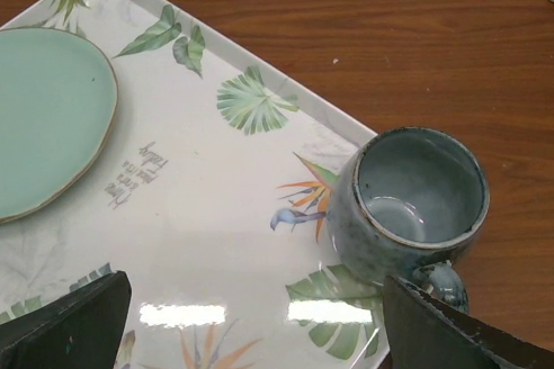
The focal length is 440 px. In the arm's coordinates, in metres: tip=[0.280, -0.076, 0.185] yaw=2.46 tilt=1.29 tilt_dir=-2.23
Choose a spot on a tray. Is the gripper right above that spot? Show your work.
Tray: pixel (204, 223)
Going straight down, the gripper lands at: (275, 356)
Gap right in the image ≈ -0.054 m
Gap up in the image ≈ 0.099 m
Image right, in the arm's axes = (cos(yaw), sin(yaw)) = (cos(2.46), sin(2.46)) = (-0.777, 0.630)
Image up, in the arm's axes = (-sin(yaw), cos(yaw)) = (-0.630, -0.777)
Move = gap right × image right + gap up × image up = -0.054 × (-0.777, 0.630) + 0.099 × (-0.630, -0.777) = (-0.020, -0.111) m
Target = tip + move = (0.280, -0.076) + (-0.020, -0.111) = (0.260, -0.187) m
Length of the move = √((-0.020)² + (-0.111)²) = 0.113 m
Lined up (within 0.02 m)? 0.113 ≥ 0.02, so no
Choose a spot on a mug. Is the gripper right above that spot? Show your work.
Mug: pixel (412, 205)
Going straight down, the gripper lands at: (275, 356)
Gap right in the image ≈ 0.103 m
Gap up in the image ≈ 0.107 m
Image right, in the arm's axes = (cos(yaw), sin(yaw)) = (cos(2.46), sin(2.46)) = (-0.777, 0.630)
Image up, in the arm's axes = (-sin(yaw), cos(yaw)) = (-0.630, -0.777)
Move = gap right × image right + gap up × image up = 0.103 × (-0.777, 0.630) + 0.107 × (-0.630, -0.777) = (-0.147, -0.018) m
Target = tip + move = (0.280, -0.076) + (-0.147, -0.018) = (0.133, -0.094) m
Length of the move = √((-0.147)² + (-0.018)²) = 0.148 m
Lined up (within 0.02 m)? 0.148 ≥ 0.02, so no
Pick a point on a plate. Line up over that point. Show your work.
Plate: pixel (12, 122)
Going straight down, the gripper lands at: (275, 356)
Gap right in the image ≈ -0.226 m
Gap up in the image ≈ 0.191 m
Image right, in the arm's axes = (cos(yaw), sin(yaw)) = (cos(2.46), sin(2.46)) = (-0.777, 0.630)
Image up, in the arm's axes = (-sin(yaw), cos(yaw)) = (-0.630, -0.777)
Move = gap right × image right + gap up × image up = -0.226 × (-0.777, 0.630) + 0.191 × (-0.630, -0.777) = (0.055, -0.291) m
Target = tip + move = (0.280, -0.076) + (0.055, -0.291) = (0.335, -0.367) m
Length of the move = √(0.055² + (-0.291)²) = 0.296 m
Already lined up (within 0.02 m)? 0.296 ≥ 0.02, so no
